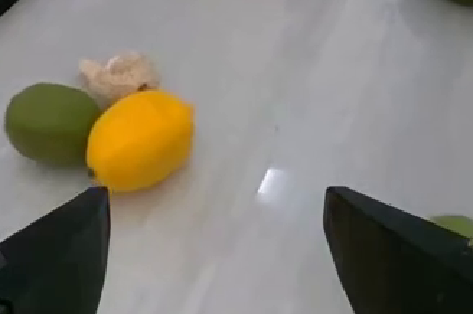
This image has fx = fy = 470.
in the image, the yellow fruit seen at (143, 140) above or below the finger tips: above
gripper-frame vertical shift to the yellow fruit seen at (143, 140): down: 1.4 inches
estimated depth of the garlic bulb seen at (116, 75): 11.4 inches
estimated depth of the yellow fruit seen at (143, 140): 10.1 inches
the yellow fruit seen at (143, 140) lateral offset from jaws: left: 1.1 inches
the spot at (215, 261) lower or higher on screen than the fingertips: lower
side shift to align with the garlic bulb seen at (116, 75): left: 1.8 inches
